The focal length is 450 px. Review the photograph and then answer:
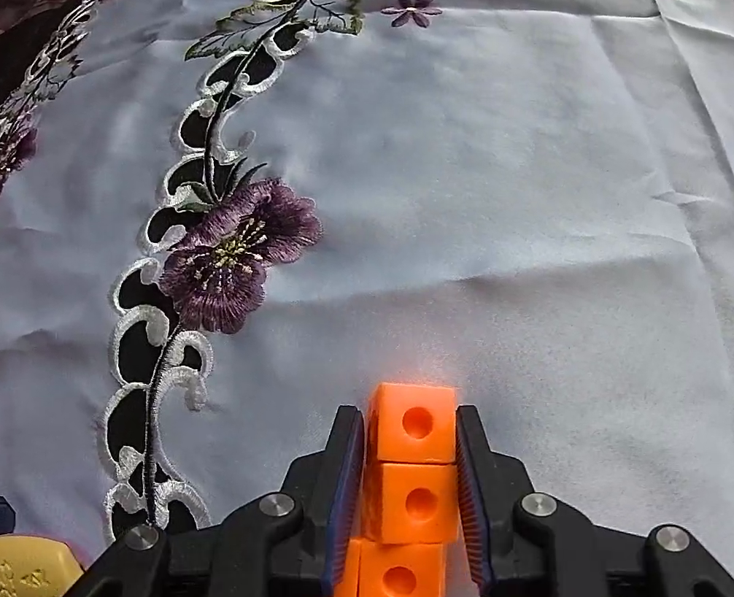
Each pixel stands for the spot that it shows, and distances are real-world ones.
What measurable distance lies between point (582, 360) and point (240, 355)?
0.108 meters

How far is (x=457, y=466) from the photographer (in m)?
0.103

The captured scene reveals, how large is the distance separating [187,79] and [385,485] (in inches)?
8.00

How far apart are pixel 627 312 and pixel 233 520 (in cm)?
12.7

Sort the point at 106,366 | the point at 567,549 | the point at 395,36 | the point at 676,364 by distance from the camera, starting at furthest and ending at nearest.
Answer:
the point at 395,36
the point at 106,366
the point at 676,364
the point at 567,549

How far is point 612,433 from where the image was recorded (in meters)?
0.115

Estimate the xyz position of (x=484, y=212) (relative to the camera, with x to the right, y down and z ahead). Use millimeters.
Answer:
(40, -29, 146)

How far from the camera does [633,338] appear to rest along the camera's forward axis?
0.406ft

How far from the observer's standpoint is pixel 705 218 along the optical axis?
5.25 inches

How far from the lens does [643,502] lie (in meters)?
0.105

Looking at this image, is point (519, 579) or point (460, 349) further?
point (460, 349)

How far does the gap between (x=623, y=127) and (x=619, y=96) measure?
19 mm

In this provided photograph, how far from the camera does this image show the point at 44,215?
17.6cm

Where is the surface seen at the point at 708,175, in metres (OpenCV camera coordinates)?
(0.138, -0.051, 0.139)

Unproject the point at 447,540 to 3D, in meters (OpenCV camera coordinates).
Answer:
(0.018, 0.059, 0.096)

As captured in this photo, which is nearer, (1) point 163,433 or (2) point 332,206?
(1) point 163,433

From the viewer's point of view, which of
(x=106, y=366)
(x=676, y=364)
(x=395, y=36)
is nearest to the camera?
(x=676, y=364)

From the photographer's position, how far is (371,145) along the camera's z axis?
16.3 cm

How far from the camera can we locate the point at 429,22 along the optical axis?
0.186 meters

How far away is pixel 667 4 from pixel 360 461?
0.286 m

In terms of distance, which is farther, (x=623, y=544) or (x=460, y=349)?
(x=460, y=349)

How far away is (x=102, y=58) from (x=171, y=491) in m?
0.251

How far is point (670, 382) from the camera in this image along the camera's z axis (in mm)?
117
